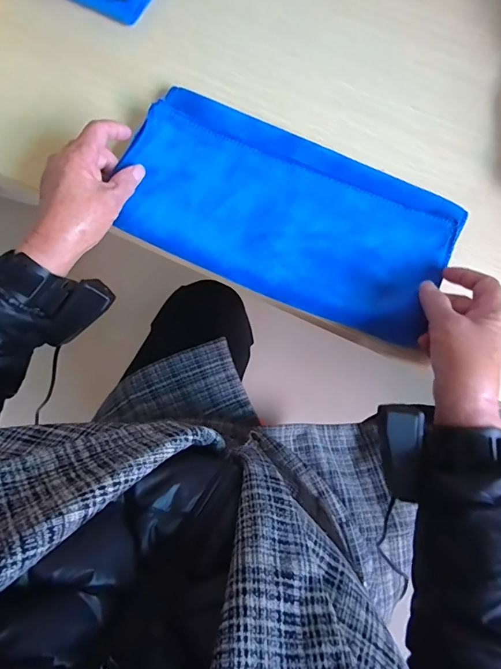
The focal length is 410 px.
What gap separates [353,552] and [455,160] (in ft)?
1.406

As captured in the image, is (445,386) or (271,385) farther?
(271,385)

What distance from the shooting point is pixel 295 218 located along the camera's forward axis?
40.0 cm

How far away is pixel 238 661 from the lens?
5.85 inches

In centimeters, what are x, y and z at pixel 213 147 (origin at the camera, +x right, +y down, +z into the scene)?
(-3.8, -19.3, 42.2)

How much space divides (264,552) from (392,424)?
0.163 metres

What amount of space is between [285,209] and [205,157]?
3.98 inches

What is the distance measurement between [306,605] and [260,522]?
0.039m

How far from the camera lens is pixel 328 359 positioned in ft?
3.623

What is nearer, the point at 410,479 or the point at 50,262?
the point at 410,479

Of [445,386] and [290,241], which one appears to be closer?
[445,386]

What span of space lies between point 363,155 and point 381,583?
1.560ft

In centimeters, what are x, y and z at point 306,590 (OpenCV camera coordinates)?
(2.5, 11.3, 18.1)

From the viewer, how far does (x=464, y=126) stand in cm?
44.0

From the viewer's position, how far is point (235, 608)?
0.537ft

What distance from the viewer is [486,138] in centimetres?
44.0

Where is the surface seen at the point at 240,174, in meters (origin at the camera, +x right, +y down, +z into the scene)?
(-0.010, -0.162, 0.415)

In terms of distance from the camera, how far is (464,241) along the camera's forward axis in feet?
1.368

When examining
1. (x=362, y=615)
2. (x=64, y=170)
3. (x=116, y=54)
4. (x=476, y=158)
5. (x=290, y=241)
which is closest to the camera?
(x=362, y=615)

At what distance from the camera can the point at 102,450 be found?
216 millimetres

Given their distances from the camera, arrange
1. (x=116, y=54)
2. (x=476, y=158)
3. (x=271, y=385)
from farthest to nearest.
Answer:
1. (x=271, y=385)
2. (x=116, y=54)
3. (x=476, y=158)

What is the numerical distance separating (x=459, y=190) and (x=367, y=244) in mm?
129

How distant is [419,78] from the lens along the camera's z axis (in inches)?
17.88
